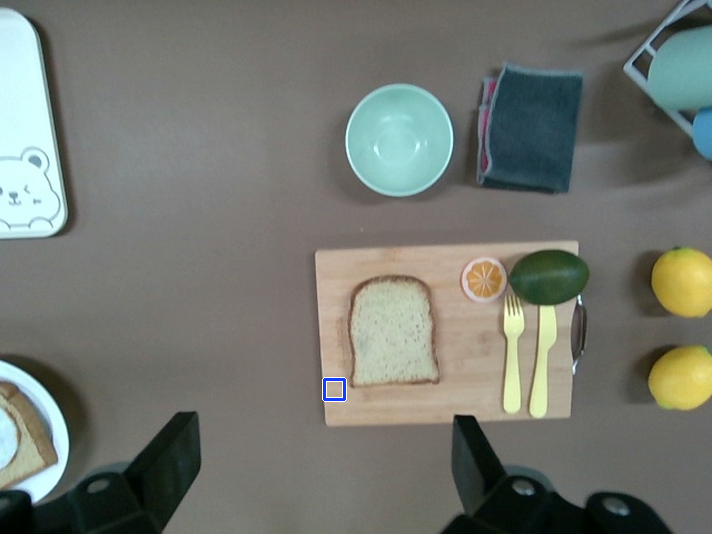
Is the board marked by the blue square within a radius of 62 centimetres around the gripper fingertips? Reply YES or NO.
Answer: YES
